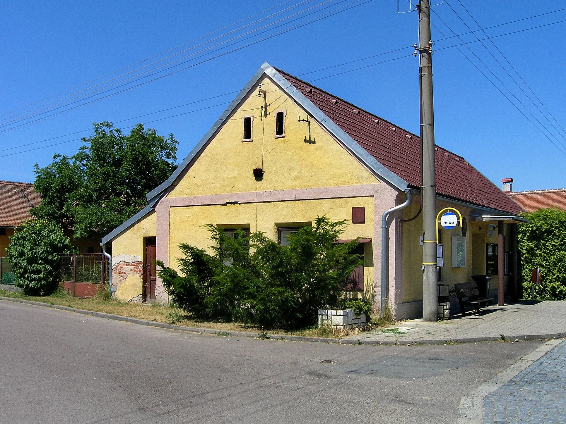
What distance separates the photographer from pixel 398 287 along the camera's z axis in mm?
13177

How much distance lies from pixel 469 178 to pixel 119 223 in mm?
17425

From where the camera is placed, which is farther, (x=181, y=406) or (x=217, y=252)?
(x=217, y=252)

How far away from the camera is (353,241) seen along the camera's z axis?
40.3 feet

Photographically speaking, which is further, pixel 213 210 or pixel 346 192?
pixel 213 210

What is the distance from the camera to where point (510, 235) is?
70.2ft

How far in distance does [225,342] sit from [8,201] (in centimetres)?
3251

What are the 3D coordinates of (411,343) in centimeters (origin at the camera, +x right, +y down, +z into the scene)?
(248, 255, 1046)

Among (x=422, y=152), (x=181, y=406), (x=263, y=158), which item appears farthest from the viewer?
(x=263, y=158)

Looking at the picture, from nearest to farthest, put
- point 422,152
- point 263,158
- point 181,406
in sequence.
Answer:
point 181,406 → point 422,152 → point 263,158

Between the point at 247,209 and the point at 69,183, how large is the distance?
18.7 m

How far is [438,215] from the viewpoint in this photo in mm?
13676

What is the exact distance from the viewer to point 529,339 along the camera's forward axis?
1108 cm

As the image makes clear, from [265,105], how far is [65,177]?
18939mm

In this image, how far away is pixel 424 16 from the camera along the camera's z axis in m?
13.1

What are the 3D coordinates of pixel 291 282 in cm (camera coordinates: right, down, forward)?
(19, 154, 1180)

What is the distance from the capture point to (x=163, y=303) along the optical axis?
1738 cm

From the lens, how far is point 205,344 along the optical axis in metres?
10.7

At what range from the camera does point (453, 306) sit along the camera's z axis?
16.0m

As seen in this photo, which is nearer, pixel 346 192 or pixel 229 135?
pixel 346 192

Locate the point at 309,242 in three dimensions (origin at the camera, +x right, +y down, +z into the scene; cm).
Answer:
(57, 66, 1155)

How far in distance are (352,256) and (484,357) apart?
3.76 meters

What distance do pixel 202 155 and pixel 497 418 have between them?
504 inches
